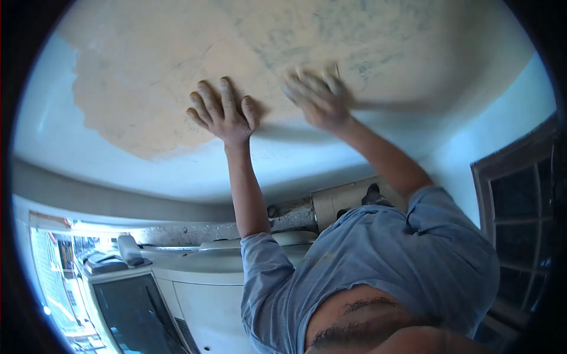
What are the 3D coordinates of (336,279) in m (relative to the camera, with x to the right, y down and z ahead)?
(0.069, 0.151, 0.230)

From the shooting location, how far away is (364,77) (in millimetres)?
273

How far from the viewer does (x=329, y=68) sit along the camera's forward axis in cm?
24.5

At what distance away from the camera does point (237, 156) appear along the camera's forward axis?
36.1cm

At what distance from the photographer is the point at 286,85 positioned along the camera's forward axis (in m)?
0.268

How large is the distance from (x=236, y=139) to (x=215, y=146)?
0.419 feet

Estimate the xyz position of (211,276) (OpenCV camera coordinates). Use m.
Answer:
(-0.389, 0.494, 0.746)

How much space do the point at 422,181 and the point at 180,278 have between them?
3.683 feet

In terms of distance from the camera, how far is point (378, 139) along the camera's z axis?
0.335 meters

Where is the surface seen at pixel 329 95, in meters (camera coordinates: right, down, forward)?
(0.069, -0.142, 0.287)

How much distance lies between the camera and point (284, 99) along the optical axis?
0.311 m

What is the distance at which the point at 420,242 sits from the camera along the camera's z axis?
18.6 centimetres

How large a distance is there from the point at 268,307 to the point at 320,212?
50.99 inches

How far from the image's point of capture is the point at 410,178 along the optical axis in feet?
1.043

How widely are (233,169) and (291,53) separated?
0.263 metres

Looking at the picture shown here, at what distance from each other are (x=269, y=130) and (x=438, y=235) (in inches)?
15.55

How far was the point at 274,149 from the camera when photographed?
1.722 feet
